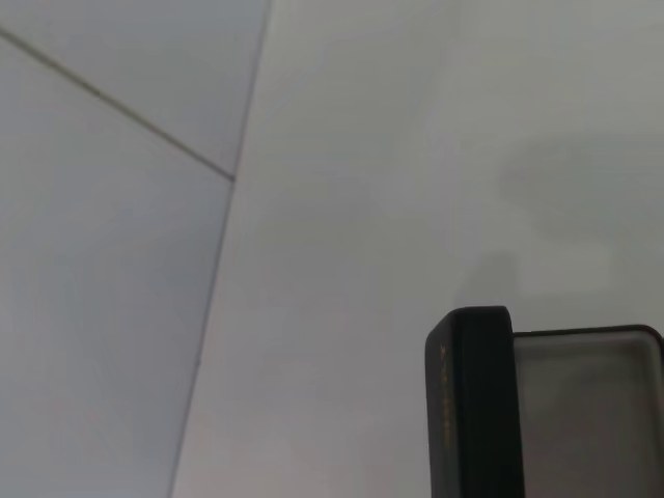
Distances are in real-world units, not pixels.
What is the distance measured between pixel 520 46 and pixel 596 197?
11.6cm

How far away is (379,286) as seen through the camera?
374 millimetres

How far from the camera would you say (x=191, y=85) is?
0.450 metres

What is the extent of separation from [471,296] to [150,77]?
0.831 feet

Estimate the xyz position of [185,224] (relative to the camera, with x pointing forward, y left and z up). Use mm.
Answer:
(432, 96, 19)

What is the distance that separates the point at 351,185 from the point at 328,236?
38 mm

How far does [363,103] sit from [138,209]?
6.64 inches

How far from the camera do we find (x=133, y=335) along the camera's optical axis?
391 millimetres

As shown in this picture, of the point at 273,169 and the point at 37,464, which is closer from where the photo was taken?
the point at 37,464

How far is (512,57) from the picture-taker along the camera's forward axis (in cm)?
38.0

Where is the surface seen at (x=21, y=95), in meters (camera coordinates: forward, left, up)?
(0.345, 0.164, 0.085)

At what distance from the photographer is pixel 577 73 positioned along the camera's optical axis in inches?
13.76

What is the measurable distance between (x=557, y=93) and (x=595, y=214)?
7.9cm

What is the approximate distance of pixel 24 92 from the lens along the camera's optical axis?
346 millimetres

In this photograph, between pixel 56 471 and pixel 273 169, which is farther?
pixel 273 169

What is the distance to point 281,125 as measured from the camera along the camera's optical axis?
484mm

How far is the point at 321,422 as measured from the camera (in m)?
0.363

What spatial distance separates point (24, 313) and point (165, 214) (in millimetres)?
114

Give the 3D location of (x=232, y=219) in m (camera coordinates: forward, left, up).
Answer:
(0.471, 0.069, 0.025)

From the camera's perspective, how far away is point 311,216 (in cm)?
42.9

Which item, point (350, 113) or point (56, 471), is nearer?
point (56, 471)
